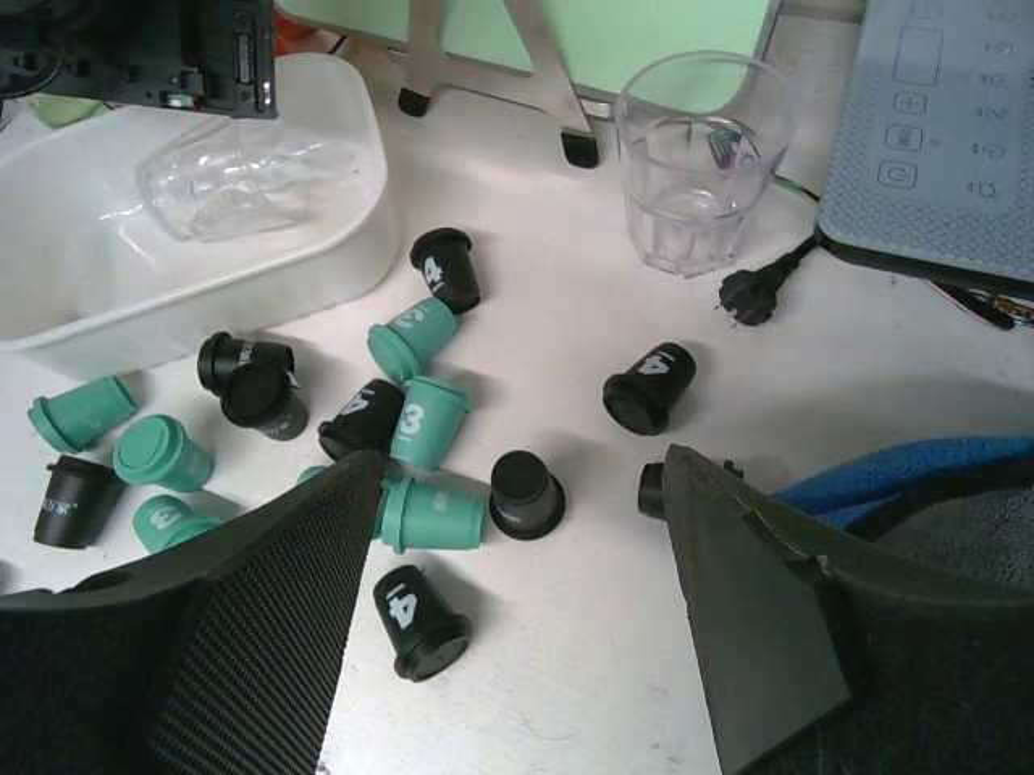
Say whether the black plug at (752, 291) appears up or down from the capsule at (424, 423) in the image.
Answer: up
The black plug at (752, 291): which way does the capsule at (424, 423) have to move to get there, right or left?
Answer: right
So the gripper opens to 16 mm. Is the capsule at (424, 423) too wide for it? Yes or no?
Answer: yes
